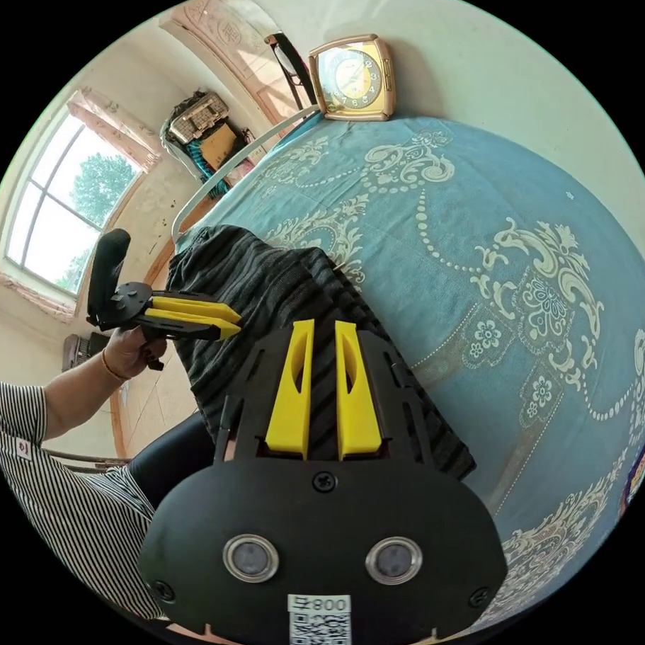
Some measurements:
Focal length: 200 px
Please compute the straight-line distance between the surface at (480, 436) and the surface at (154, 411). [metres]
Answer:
About 2.409 metres.
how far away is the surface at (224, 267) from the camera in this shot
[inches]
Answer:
About 16.8 inches.
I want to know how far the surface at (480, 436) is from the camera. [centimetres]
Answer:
About 17.6 centimetres.
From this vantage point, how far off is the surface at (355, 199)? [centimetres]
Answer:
About 38.9 centimetres.
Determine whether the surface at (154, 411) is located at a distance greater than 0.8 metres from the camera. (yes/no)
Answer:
Yes.
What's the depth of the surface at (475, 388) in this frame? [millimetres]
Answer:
About 200 millimetres.
